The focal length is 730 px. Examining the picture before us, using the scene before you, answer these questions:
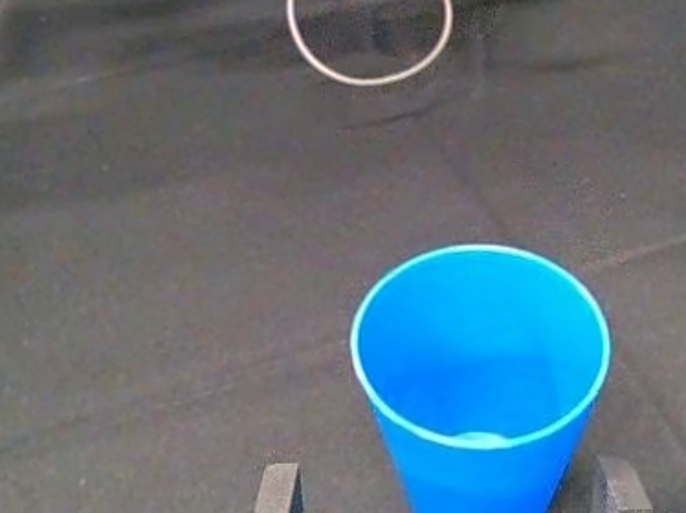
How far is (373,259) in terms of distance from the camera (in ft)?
1.049

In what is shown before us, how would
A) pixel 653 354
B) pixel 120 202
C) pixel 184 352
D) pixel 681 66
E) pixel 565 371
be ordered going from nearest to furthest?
pixel 565 371 < pixel 653 354 < pixel 184 352 < pixel 120 202 < pixel 681 66

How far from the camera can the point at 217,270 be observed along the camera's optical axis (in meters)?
0.326

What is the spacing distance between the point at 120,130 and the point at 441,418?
0.271 meters

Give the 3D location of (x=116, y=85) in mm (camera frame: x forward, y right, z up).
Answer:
(457, -139, 106)

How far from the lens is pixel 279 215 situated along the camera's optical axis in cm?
34.9

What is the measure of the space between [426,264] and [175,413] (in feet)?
0.415

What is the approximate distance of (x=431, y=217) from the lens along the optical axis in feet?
1.097

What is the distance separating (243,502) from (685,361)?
0.166 metres

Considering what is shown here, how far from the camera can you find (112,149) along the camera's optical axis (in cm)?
40.6

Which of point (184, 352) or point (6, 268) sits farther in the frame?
point (6, 268)

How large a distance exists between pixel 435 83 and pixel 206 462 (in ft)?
0.844

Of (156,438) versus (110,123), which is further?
(110,123)

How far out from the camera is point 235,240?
0.339 meters

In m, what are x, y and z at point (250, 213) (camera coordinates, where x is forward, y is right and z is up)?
(0.353, -0.044, 0.021)

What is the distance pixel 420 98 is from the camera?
16.05 inches

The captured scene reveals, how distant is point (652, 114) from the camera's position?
37.2 cm

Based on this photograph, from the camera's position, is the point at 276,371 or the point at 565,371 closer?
the point at 565,371

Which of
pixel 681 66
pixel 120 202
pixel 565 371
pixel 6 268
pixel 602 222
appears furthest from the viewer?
pixel 681 66

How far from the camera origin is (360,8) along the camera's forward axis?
0.495 meters

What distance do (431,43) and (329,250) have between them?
0.190 m

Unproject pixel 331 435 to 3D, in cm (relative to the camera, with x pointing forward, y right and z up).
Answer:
(25.7, -0.4, -6.3)

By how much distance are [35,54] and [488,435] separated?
0.411 m
